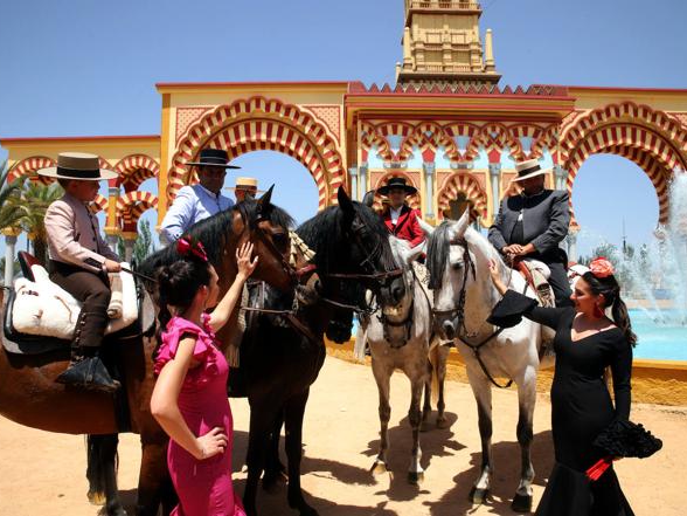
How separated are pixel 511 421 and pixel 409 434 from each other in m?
1.26

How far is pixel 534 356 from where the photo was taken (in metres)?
3.82

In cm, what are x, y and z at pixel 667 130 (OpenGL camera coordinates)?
(1115, 438, -1630)

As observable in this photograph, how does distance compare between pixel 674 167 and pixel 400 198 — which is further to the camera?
pixel 674 167

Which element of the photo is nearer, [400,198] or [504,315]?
[504,315]

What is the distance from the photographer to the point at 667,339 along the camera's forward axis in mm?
10133

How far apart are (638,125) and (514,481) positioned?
646 inches

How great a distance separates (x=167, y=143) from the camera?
15484 millimetres

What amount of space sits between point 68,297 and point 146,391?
707 millimetres

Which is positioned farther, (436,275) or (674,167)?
(674,167)

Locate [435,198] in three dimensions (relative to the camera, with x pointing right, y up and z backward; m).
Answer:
(2.84, 1.85, -14.78)

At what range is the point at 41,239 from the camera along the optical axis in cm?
1934

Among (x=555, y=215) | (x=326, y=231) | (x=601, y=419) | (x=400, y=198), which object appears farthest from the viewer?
(x=400, y=198)

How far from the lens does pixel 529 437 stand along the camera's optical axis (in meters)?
3.72

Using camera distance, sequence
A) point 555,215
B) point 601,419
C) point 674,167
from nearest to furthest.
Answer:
1. point 601,419
2. point 555,215
3. point 674,167

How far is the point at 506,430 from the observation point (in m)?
5.43

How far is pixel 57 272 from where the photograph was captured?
2.80 m

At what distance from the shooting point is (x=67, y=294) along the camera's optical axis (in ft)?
8.89

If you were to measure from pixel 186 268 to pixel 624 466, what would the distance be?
4424mm

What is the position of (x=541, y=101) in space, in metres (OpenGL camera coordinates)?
(6.18, 4.88, -14.85)

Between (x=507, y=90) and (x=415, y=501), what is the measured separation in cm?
1423

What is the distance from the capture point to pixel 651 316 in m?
15.3

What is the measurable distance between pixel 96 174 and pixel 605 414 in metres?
3.19
